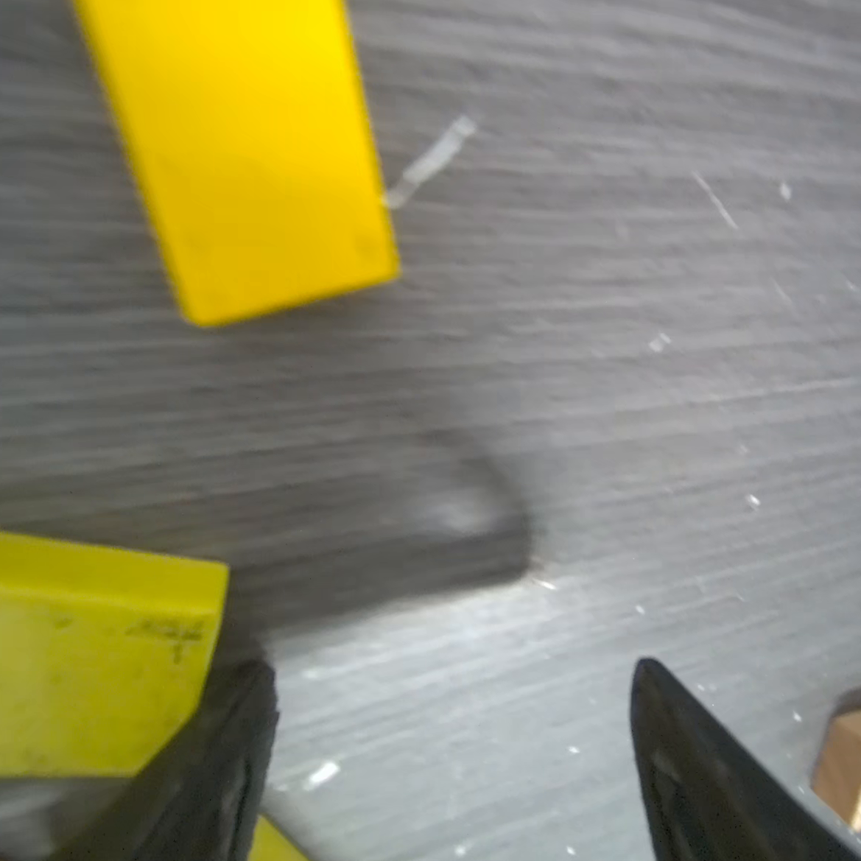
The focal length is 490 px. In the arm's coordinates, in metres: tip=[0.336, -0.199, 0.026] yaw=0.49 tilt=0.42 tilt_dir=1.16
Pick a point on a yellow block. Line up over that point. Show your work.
Yellow block: pixel (247, 141)
Going straight down, the gripper lands at: (422, 656)
Gap right in the image ~ -0.027 m
Gap up in the image ~ 0.087 m
Image right, in the arm's axes = (cos(yaw), sin(yaw)) = (cos(0.49), sin(0.49)) = (0.882, 0.471)
Image up, in the arm's axes = (-sin(yaw), cos(yaw)) = (-0.471, 0.882)
Move = gap right * image right + gap up * image up = -0.027 * (0.882, 0.471) + 0.087 * (-0.471, 0.882) = (-0.065, 0.064) m
Goal = tip + move = (0.336, -0.199) + (-0.065, 0.064) = (0.271, -0.135) m
Distance to move = sqrt((-0.065)**2 + 0.064**2) = 0.091 m
Lined up before the move (within 0.02 m)? 0.091 >= 0.02, so no
